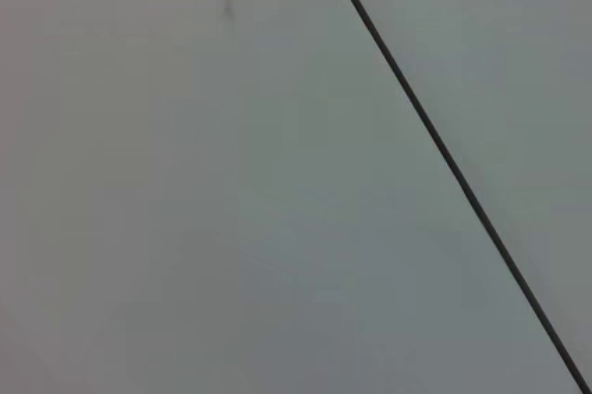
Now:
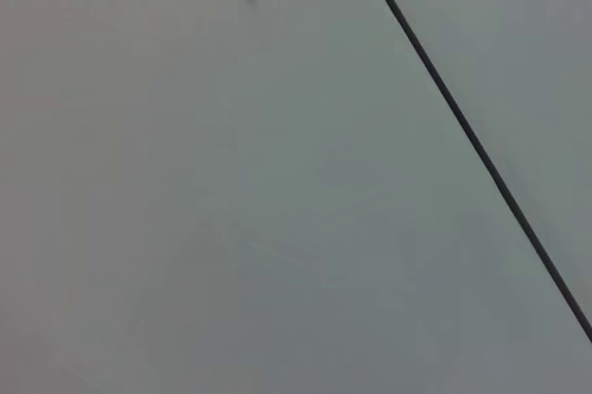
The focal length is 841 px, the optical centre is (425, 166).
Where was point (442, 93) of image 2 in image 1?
[411, 101]
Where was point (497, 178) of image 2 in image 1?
[465, 184]
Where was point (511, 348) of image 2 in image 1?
[477, 350]
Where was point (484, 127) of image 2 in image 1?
[452, 134]
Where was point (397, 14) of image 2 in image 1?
[368, 23]
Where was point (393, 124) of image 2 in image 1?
[363, 131]
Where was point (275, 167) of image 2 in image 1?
[247, 172]
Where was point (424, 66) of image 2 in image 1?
[394, 74]
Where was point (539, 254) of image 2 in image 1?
[504, 258]
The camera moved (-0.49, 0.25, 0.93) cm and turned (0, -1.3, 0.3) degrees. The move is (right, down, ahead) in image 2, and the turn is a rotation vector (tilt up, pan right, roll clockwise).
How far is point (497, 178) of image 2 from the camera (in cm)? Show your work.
In image 1: (465, 184)
Lens distortion: small
Corrected for the turn = (465, 184) rotated by (0, 1.3, -0.3) degrees = (484, 184)
Disparity in x = 484 − 497 = -13 px
Pixels from centre = 484 − 425 = 59 px
Depth = (focal length × move right − pixels from centre × move ahead) / disparity = (841 × (-0.49) − 59 × 0.93) / (-13) = (-412.09 − 54.87) / (-13) = -466.96 / (-13) = 35.9 cm
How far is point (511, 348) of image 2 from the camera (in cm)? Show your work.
In image 1: (477, 350)
Lens distortion: small
Corrected for the turn = (477, 350) rotated by (0, 1.3, -0.3) degrees = (497, 350)
Disparity in x = 497 − 511 = -14 px
Pixels from centre = 497 − 425 = 72 px
Depth = (focal length × move right − pixels from centre × move ahead) / disparity = (841 × (-0.49) − 72 × 0.93) / (-14) = (-412.09 − 66.96) / (-14) = -479.05 / (-14) = 34.2 cm
